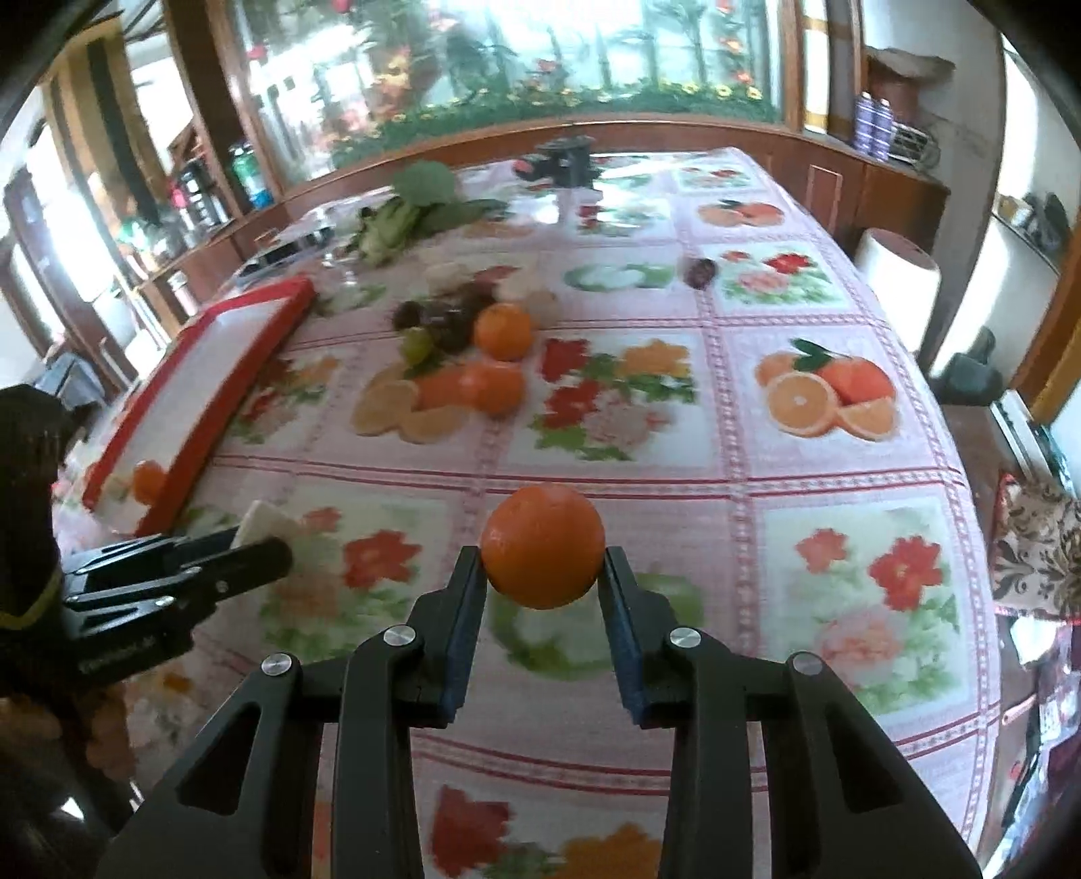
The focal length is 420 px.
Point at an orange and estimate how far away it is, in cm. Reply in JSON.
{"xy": [542, 541], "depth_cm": 10.2}
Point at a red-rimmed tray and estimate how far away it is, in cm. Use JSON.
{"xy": [211, 352], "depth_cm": 35.4}
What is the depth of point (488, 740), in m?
0.126
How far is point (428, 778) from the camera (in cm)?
11.8
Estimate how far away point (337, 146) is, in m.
1.031
